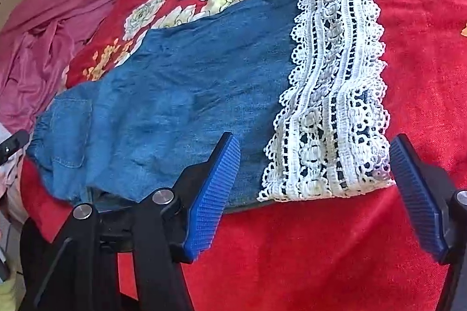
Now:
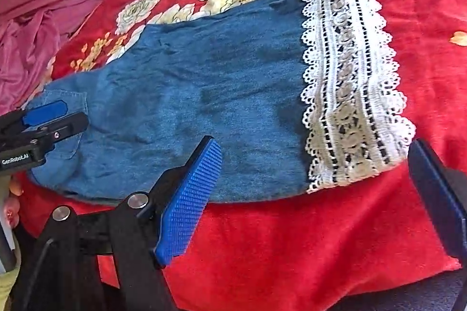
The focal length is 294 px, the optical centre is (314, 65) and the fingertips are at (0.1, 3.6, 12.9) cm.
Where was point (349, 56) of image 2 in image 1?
[334, 56]
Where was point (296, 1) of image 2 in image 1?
out of view
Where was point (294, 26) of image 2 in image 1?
[285, 21]
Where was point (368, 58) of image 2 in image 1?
[351, 58]
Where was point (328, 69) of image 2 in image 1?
[313, 70]
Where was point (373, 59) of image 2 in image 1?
[356, 60]
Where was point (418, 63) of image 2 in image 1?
[421, 64]
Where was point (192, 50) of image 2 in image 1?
[185, 52]
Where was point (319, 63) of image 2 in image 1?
[306, 63]
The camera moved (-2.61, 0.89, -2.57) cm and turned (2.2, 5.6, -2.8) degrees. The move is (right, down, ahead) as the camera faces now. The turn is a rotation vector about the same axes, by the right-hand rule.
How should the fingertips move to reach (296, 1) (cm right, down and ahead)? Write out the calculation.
In image 1: out of view, so can't triangulate
Depth ≈ 27.5 cm
Right of the camera = (x - centre x) × depth / focal length = (296 - 314) × 27.5 / 294 = -1.7 cm
Down from the camera = (y - centre y) × depth / focal length = (1 - 65) × 27.5 / 294 = -6.0 cm
From the fingertips = (right, down, depth) - fingertips = (-1.7, -6.0, 27.5) - (0.1, 3.6, 12.9) = (-1.8, -9.6, 14.6) cm
Between the fingers? no
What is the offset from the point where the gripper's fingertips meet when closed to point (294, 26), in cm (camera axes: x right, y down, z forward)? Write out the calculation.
In image 1: (285, 21)
Lens distortion: small
Corrected for the turn = (285, 21) rotated by (-2.2, -5.6, 2.8) degrees = (258, 30)
Parallax in x = 258 - 294 = -36 px
Pixels from centre = 258 - 314 = -56 px
Depth = (focal length × move right - pixels from centre × move ahead) / parallax = (294 × (-2.61) - (-56) × (-2.57)) / (-36) = (-767.34 - 143.92) / (-36) = -911.26 / (-36) = 25.3 cm
Right of the camera = (x - centre x) × depth / focal length = (294 - 314) × 25.3 / 294 = -1.7 cm
Down from the camera = (y - centre y) × depth / focal length = (26 - 65) × 25.3 / 294 = -3.4 cm
From the fingertips = (right, down, depth) - fingertips = (-1.7, -3.4, 25.3) - (0.1, 3.6, 12.9) = (-1.8, -7.0, 12.4) cm
Between the fingers? no
